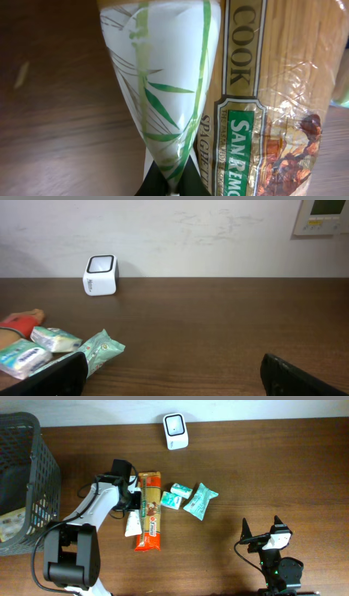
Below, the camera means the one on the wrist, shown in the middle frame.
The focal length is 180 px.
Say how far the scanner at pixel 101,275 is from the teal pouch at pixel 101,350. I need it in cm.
approximately 28.4 cm
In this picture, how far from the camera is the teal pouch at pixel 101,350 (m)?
approximately 0.274 m
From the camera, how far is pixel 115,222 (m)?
approximately 0.556 m
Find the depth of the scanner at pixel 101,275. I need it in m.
approximately 0.502 m
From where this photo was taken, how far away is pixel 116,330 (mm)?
approximately 386 mm
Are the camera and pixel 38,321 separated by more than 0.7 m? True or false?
false
